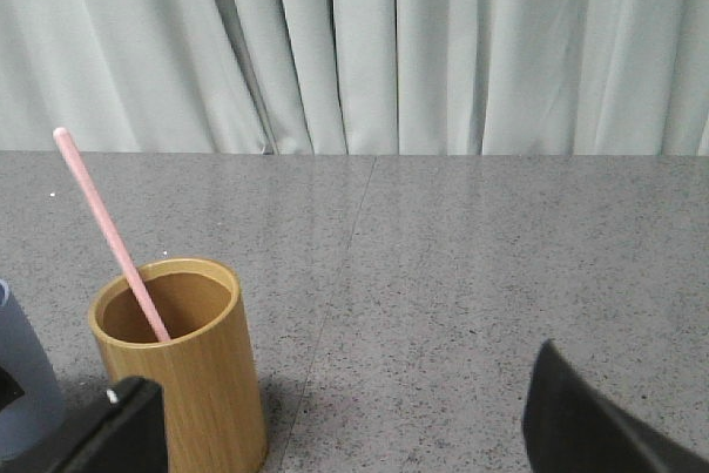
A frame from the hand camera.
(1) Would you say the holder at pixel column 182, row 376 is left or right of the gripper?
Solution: left
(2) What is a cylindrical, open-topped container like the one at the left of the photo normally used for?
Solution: Holding drinks or small items
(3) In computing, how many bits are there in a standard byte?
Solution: Eight bits
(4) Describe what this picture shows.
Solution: A tan cylindrical container with a thin stick in it stands on a speckled surface beside a partly visible second container, with curtains behind and dark gripper fingers at the bottom edge.
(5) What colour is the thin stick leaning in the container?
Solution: The stick is pink.
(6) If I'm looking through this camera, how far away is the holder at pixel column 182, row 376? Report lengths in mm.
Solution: 300 millimeters
